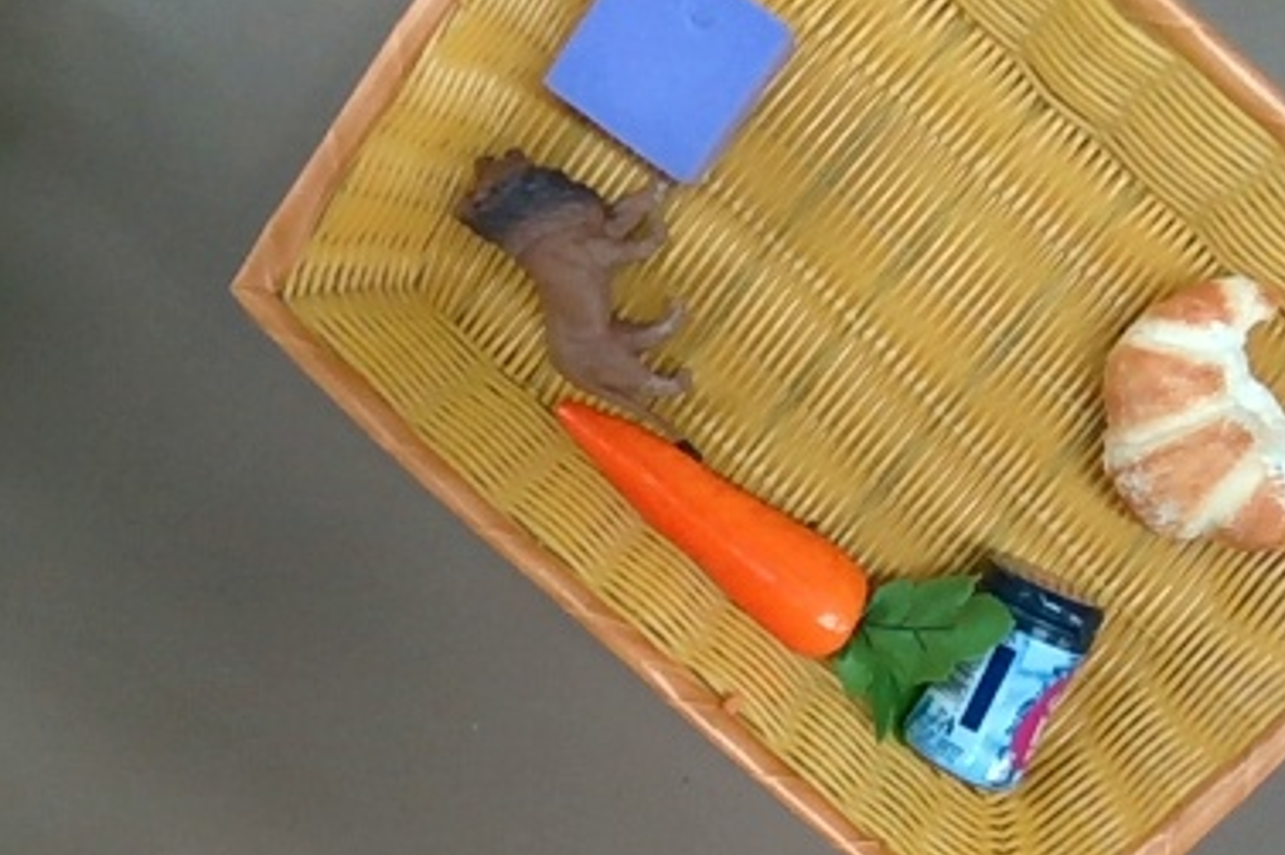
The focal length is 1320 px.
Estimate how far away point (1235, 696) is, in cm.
47.8
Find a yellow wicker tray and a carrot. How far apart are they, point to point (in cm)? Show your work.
Yellow wicker tray: pixel (1003, 148), depth ≈ 48.6 cm
Carrot: pixel (768, 560), depth ≈ 49.6 cm
Gap in the image plane ≈ 17.5 cm
Depth gap = 49.6 - 48.6 = 1.0 cm
Straight-line distance = sqrt(gap in the image plane^2 + depth gap^2) = sqrt(17.5^2 + 1.0^2) = 17.5 cm
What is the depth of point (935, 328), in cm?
50.4
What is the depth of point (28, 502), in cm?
56.4
